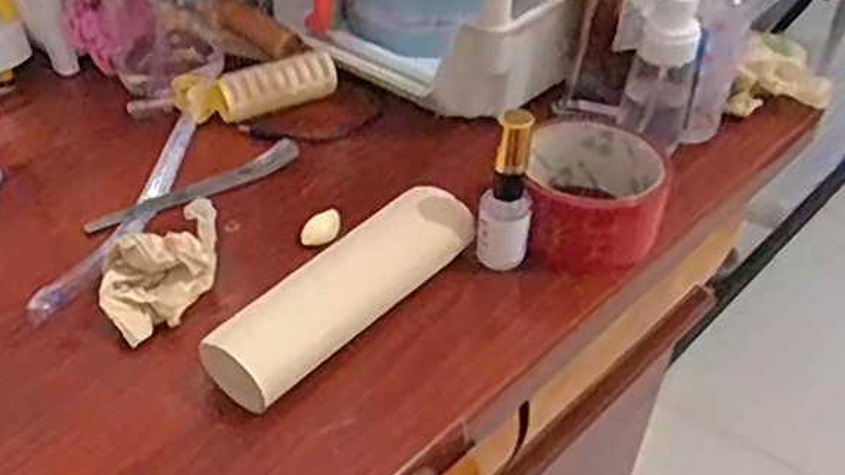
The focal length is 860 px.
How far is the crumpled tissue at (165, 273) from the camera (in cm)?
47.6
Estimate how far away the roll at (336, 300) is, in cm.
45.1
